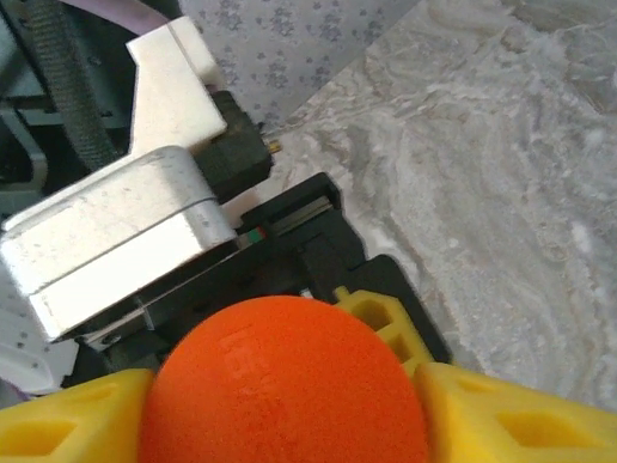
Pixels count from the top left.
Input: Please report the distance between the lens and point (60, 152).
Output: It's 6.8 inches away.
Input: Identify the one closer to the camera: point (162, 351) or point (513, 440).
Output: Should be point (513, 440).
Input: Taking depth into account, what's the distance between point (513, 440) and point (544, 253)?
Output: Roughly 16.8 inches.
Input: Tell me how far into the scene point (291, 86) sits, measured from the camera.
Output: 30.9 inches or so.
